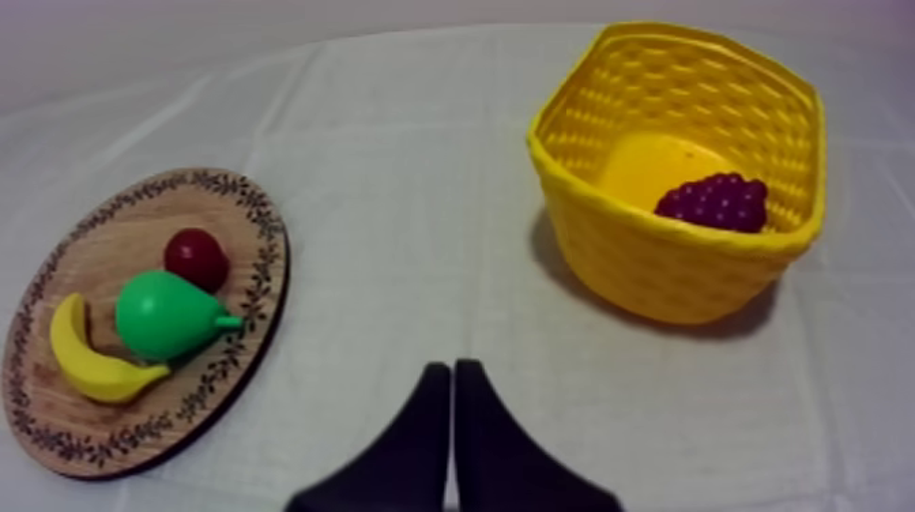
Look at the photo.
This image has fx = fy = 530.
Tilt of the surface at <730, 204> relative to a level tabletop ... 8 degrees
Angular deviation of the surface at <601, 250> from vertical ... 9 degrees
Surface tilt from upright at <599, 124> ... 19 degrees
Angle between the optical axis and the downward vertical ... 39 degrees
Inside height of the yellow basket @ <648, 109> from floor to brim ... 100 mm
